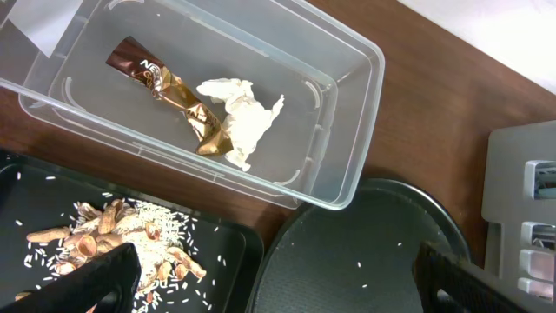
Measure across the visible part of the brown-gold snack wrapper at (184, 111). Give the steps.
True span ~ 14.5 cm
Edges: (118, 45), (225, 152)
Apparent span = sqrt((225 - 118)**2 + (152 - 45)**2) = 151 px
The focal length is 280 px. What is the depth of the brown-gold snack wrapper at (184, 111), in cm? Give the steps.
Depth = focal length * true span / apparent span = 280 * 14.5 / 151 = 26.9 cm
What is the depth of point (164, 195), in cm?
30.8
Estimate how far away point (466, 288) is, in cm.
6.9
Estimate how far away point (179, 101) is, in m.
0.301
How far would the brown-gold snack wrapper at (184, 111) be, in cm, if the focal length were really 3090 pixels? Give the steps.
Depth = focal length * true span / apparent span = 3090 * 14.5 / 151 = 296.7 cm
